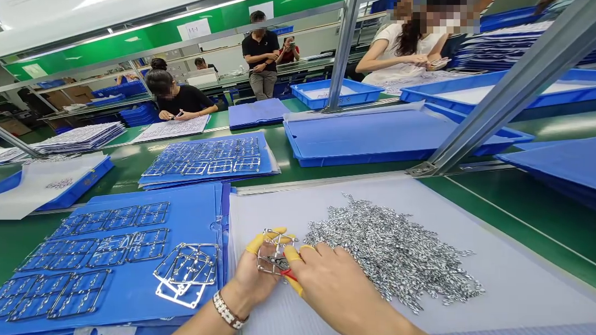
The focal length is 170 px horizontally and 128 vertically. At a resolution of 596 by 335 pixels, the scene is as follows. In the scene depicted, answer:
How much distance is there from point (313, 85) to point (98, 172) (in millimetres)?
1579

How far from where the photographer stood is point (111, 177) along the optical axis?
583mm

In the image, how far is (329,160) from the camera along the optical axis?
0.617 metres

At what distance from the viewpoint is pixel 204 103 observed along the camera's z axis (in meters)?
1.216

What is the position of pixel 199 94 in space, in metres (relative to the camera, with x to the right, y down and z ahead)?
(-0.715, -0.745, 1.126)

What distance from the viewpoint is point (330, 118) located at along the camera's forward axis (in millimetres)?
840

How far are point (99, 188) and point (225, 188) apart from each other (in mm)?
662

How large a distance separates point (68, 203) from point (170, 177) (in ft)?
1.487

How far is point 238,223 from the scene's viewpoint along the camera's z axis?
1.346 ft

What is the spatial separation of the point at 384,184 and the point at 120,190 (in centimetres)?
101.0

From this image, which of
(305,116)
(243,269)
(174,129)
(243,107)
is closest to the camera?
(243,269)

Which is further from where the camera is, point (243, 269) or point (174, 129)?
point (174, 129)

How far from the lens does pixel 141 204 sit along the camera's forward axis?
39.3cm

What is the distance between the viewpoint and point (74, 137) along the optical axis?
724 mm

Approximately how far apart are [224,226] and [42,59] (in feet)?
12.947

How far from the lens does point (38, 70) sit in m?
1.171

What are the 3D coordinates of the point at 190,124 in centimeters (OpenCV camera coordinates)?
(-70.6, -39.6, 99.8)

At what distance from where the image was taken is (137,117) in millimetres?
2178

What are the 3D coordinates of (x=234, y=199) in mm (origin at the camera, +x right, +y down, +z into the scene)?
(-175, 121, 464)

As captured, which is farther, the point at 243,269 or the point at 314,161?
the point at 314,161

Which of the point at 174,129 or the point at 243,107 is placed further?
the point at 243,107

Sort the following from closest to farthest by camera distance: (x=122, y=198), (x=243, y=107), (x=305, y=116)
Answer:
(x=122, y=198) < (x=305, y=116) < (x=243, y=107)

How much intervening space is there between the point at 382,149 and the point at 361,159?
82 mm
